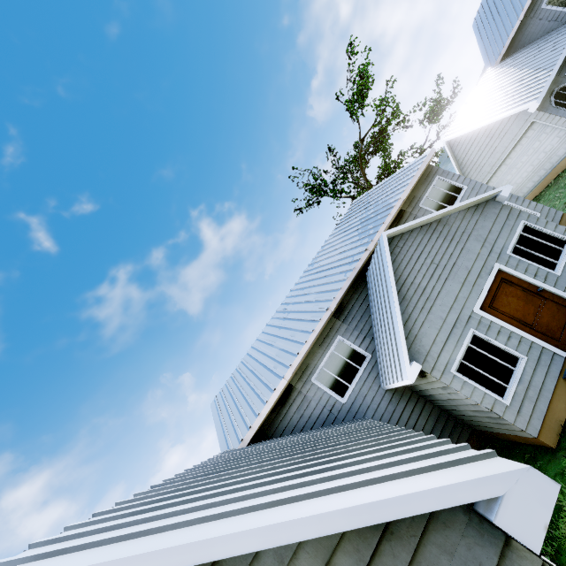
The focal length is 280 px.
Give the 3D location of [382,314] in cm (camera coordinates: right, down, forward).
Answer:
(319, 101, 907)

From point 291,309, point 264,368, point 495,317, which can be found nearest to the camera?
point 495,317

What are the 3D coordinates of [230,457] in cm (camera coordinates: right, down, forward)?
(-130, 432, 699)

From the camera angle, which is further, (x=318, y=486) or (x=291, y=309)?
(x=291, y=309)

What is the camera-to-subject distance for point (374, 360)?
1036 cm

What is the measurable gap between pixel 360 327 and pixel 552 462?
595cm

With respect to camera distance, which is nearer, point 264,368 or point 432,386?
point 432,386

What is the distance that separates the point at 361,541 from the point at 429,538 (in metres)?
0.54

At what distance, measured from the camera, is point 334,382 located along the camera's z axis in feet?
33.7

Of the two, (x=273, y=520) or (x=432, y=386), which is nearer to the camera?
(x=273, y=520)

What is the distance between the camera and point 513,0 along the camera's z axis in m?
17.9

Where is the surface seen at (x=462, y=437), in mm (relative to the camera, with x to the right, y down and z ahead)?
(5803, 4976, 9125)

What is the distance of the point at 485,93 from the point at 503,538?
80.0 feet

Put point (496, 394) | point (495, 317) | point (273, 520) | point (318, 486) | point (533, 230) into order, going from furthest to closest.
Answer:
point (533, 230) > point (495, 317) > point (496, 394) > point (318, 486) > point (273, 520)

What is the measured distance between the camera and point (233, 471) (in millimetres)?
4723

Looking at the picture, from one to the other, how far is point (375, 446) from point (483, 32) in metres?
30.5

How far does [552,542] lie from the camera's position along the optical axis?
531cm

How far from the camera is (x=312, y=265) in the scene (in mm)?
16891

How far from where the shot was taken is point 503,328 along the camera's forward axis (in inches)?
294

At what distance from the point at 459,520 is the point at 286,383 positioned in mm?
7951

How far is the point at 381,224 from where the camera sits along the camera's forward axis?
12.0 m

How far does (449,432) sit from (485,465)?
8.52 metres

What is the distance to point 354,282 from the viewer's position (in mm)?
11648
